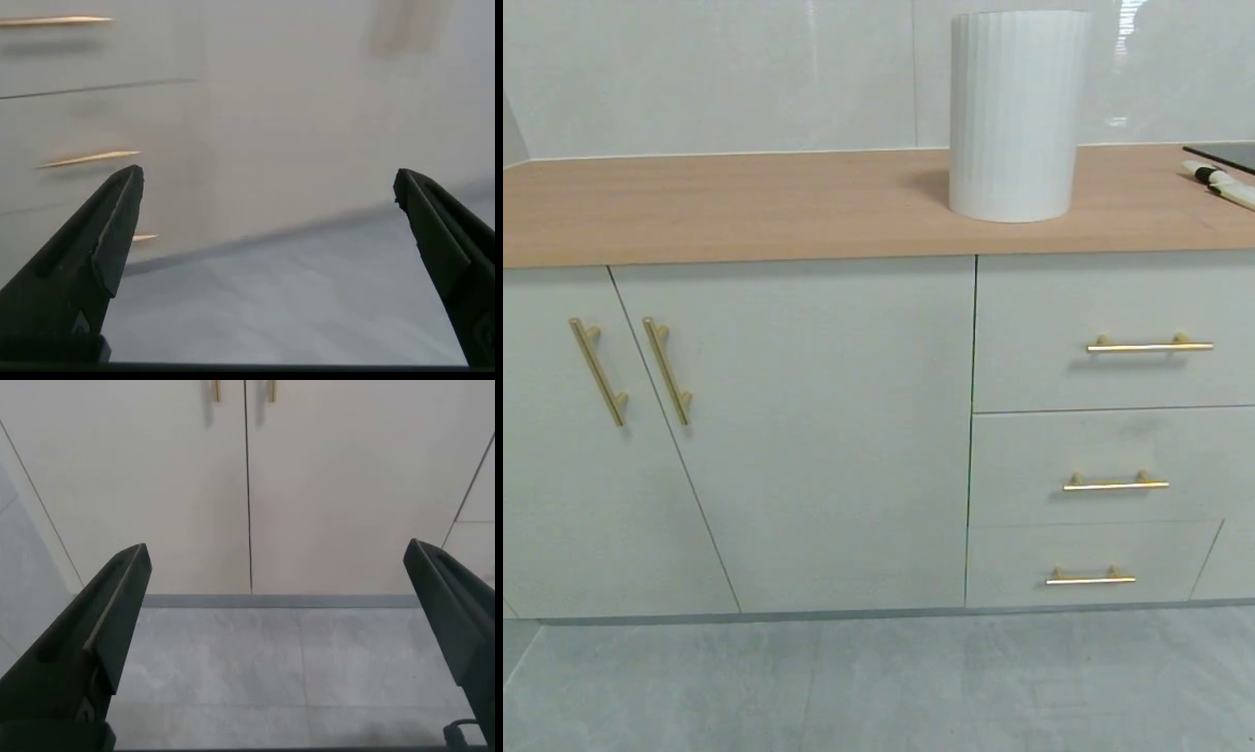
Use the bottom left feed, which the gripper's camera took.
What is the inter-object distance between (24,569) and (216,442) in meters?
0.451

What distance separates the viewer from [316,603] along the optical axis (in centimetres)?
98.6

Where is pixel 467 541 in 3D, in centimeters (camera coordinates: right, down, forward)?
(47.4, -5.2, 74.0)

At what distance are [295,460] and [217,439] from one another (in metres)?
0.140

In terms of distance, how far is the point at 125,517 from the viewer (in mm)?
708

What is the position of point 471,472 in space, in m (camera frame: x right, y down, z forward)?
(0.407, -0.169, 0.623)

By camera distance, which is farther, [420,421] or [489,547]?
[489,547]

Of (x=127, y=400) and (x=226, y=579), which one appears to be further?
(x=226, y=579)

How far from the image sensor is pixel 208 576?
82.6cm

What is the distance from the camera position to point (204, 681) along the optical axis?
0.847m

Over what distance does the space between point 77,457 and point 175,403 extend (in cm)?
20.8

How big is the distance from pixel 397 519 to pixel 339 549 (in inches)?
5.29

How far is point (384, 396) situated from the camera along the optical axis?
53.4 centimetres

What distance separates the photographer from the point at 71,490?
66.2 cm

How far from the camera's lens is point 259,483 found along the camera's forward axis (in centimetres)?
64.6

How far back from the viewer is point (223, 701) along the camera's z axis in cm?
80.9

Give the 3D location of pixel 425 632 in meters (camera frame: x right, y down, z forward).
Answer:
(0.477, 0.177, 0.923)

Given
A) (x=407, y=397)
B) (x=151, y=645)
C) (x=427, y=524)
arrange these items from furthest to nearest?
(x=151, y=645) > (x=427, y=524) > (x=407, y=397)

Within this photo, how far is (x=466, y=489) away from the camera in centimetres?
64.7

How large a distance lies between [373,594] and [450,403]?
46.1cm

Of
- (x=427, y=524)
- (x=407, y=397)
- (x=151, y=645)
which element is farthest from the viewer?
(x=151, y=645)

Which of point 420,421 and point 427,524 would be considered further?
point 427,524

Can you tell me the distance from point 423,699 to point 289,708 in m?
0.315
